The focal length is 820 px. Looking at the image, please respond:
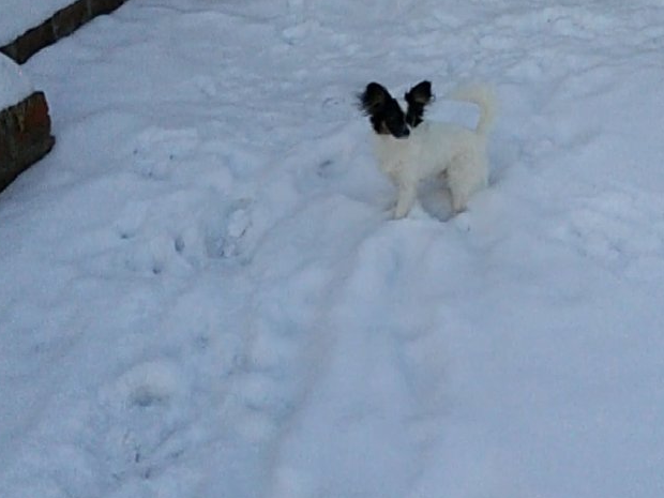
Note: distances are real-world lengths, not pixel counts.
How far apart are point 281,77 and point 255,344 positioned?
5.71ft

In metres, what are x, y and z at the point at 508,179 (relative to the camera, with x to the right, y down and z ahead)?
(0.57, -0.23, 2.64)

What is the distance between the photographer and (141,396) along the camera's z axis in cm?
211

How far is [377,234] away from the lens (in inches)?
97.7

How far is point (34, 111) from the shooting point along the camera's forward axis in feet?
9.56

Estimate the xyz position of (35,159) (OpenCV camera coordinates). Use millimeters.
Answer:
(-1022, -314, 2950)

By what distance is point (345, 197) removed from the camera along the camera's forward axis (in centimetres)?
273

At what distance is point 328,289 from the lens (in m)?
2.34

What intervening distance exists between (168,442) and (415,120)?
1080mm

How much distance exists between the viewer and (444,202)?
2697 mm

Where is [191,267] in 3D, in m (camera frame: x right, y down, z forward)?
(-0.42, 0.05, 2.52)

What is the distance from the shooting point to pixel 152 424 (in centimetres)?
203

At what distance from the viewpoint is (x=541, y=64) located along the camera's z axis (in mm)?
3393

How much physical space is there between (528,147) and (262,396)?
1357 mm

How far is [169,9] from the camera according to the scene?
4.13m
